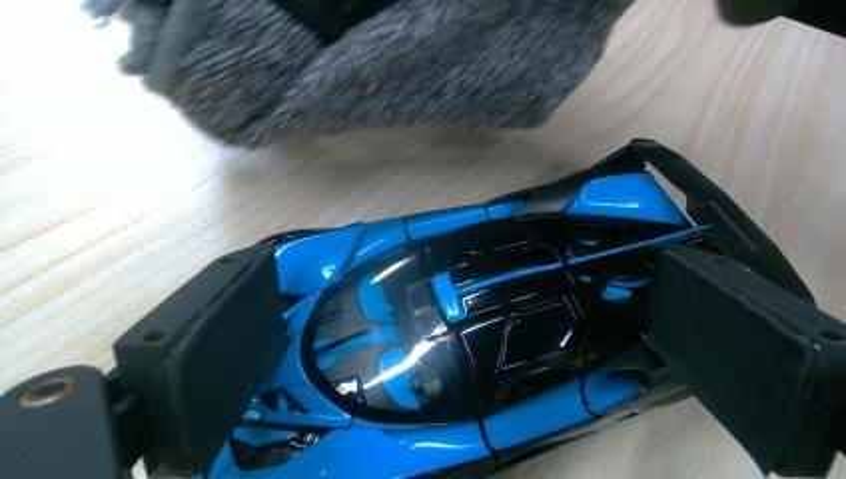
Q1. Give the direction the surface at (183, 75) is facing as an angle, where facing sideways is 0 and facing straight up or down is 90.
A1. 9°

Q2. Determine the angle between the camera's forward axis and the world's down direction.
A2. 37°

